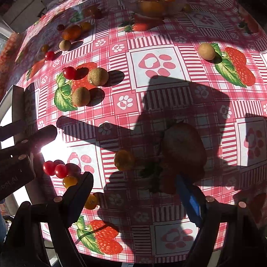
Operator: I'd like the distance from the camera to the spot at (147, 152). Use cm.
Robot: 14.4cm
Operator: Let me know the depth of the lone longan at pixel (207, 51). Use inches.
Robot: 4.6in
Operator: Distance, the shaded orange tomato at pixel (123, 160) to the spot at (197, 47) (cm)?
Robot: 19.2cm
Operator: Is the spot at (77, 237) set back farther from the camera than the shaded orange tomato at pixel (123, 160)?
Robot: Yes
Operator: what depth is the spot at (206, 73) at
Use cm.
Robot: 13.5cm
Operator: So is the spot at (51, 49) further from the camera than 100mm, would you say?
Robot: Yes
